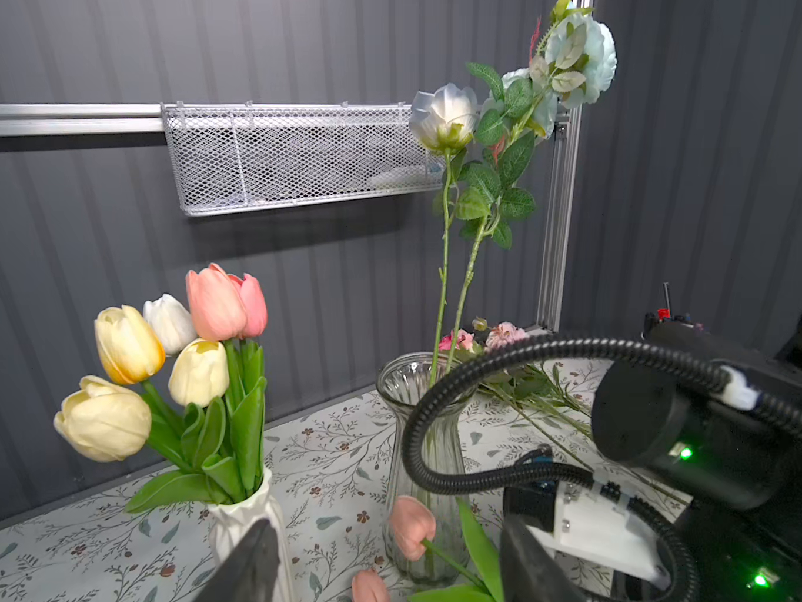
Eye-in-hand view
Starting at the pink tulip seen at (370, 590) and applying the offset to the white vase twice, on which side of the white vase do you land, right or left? left
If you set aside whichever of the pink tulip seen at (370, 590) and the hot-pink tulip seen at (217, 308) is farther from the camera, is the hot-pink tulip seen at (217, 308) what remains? yes
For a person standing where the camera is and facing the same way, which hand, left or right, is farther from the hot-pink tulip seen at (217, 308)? right
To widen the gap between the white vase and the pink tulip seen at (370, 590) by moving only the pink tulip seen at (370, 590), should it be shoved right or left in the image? right
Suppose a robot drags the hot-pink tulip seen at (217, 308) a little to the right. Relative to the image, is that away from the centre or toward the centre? toward the centre
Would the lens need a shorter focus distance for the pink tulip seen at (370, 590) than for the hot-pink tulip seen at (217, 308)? no
